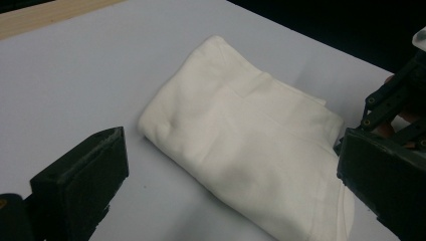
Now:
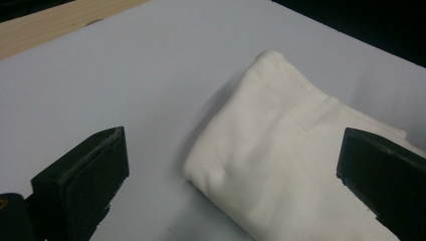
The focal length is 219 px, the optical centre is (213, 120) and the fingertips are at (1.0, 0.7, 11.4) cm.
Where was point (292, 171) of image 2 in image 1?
[227, 125]
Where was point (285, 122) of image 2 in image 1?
[224, 90]
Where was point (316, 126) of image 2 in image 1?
[251, 94]
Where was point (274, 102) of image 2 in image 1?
[215, 75]
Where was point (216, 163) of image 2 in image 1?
[163, 118]
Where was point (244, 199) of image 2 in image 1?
[184, 143]
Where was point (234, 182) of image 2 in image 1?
[177, 131]
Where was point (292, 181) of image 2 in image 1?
[226, 132]
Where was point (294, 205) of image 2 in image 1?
[224, 148]
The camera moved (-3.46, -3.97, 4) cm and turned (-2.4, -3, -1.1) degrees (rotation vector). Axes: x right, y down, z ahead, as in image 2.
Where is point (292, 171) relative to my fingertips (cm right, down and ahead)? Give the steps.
Match in image 1: (227, 125)
Lens distortion: small
With the camera's turn undone = (227, 125) rotated by (2.4, 3, 1.1) degrees = (239, 116)
Parallax in y = 116 - 171 = -55 px
Pixels from centre = 116 - 120 = -4 px
Depth = (focal length * move down - pixels from centre * move ahead) / parallax = (219 * (-3.97) - (-4) * 4) / (-55) = (-869.43 - (-16)) / (-55) = -853.43 / (-55) = 15.5 cm
Right of the camera = (x - centre x) * depth / focal length = (292 - 213) * 15.5 / 219 = 5.6 cm
Down from the camera = (y - centre y) * depth / focal length = (171 - 120) * 15.5 / 219 = 3.6 cm
Offset = (right, down, depth) - fingertips = (5.6, 3.6, 15.5) - (1.0, 0.7, 11.4) = (4.6, 2.9, 4.1) cm
Between the fingers? no
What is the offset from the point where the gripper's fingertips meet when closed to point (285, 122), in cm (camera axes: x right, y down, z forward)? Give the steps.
Match in image 1: (224, 90)
Lens distortion: small
With the camera's turn undone = (224, 90) rotated by (2.4, 3, 1.1) degrees = (236, 81)
Parallax in x = 236 - 285 = -49 px
Pixels from centre = 236 - 213 = 23 px
Depth = (focal length * move right - pixels from centre * move ahead) / parallax = (219 * (-3.46) - 23 * 4) / (-49) = (-757.74 - 92) / (-49) = -849.74 / (-49) = 17.3 cm
Right of the camera = (x - centre x) * depth / focal length = (285 - 213) * 17.3 / 219 = 5.7 cm
Down from the camera = (y - centre y) * depth / focal length = (122 - 120) * 17.3 / 219 = 0.2 cm
Offset = (right, down, depth) - fingertips = (5.7, 0.2, 17.3) - (1.0, 0.7, 11.4) = (4.7, -0.5, 5.9) cm
Between the fingers? no
